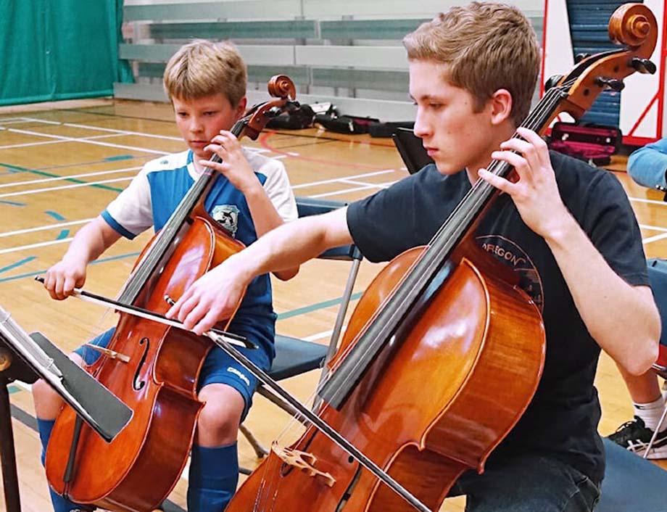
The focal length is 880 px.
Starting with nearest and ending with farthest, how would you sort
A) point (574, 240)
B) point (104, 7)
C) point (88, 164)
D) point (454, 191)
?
point (574, 240), point (454, 191), point (88, 164), point (104, 7)

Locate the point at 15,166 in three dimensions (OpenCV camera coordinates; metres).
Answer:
(-2.83, -0.80, 7.81)

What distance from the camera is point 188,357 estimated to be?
1.95m

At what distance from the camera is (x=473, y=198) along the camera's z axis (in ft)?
4.81

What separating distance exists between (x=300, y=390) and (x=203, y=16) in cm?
995

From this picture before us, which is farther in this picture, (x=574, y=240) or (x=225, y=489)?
(x=225, y=489)

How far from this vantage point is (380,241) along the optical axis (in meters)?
1.74

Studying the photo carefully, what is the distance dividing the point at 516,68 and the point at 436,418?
61 cm

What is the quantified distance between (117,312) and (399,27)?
829 cm

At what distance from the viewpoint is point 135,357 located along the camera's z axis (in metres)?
1.94

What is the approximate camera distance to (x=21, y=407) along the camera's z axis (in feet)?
10.0

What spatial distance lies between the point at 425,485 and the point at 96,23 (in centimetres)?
1270

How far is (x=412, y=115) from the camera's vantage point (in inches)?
365

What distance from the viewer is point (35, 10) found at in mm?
12297

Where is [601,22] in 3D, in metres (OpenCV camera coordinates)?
(2.30, -2.00, 7.54)

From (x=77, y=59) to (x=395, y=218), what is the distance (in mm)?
12045

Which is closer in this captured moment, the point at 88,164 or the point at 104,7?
the point at 88,164

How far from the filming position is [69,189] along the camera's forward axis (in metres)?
6.75

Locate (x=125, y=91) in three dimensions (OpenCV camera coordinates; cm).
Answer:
(-315, -249, 1328)

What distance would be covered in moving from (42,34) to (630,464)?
1225 centimetres

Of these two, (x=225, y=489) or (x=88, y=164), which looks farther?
(x=88, y=164)

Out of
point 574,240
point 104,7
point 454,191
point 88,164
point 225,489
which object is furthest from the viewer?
point 104,7

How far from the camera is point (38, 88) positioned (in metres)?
12.5
